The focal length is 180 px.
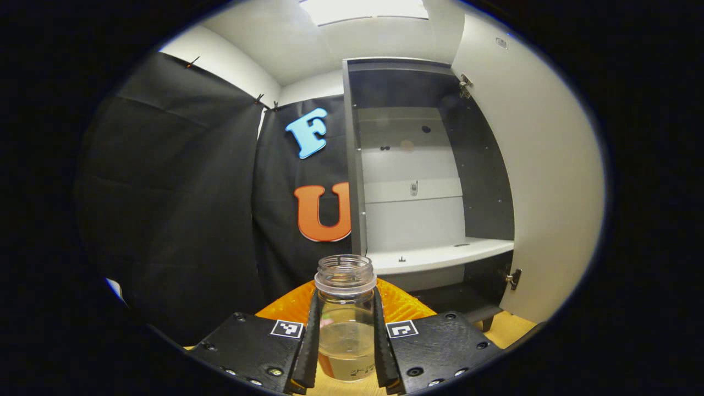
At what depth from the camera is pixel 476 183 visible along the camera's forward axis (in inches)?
16.69

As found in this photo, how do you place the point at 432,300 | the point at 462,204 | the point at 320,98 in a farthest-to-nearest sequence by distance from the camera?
the point at 320,98
the point at 462,204
the point at 432,300

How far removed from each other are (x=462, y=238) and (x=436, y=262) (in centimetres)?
34.8

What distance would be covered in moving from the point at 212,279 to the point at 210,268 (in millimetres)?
61

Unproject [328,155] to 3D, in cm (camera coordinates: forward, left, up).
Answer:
(87.3, 10.7, 25.5)

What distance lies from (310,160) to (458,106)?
0.742 metres

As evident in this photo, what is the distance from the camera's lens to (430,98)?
529 millimetres

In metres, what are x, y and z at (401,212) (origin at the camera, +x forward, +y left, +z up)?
(0.555, -0.169, -0.048)

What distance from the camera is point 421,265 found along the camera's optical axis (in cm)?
26.2

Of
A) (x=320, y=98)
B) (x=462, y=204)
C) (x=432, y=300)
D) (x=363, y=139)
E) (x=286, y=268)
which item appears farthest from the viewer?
(x=320, y=98)

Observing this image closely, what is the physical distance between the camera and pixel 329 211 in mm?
792

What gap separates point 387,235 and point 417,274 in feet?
0.616

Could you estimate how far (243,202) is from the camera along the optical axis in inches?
31.36

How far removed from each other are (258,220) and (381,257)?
0.724m

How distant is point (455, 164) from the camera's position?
54.6 centimetres

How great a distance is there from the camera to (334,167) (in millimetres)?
846

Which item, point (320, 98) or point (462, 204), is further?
point (320, 98)

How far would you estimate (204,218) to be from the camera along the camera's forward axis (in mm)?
601

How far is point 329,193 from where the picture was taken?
2.664 ft

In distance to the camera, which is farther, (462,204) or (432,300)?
(462,204)

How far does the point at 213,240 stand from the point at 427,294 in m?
0.910

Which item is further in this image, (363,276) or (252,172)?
(252,172)

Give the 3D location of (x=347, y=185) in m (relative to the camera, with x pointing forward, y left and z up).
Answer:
(0.801, 0.007, 0.073)
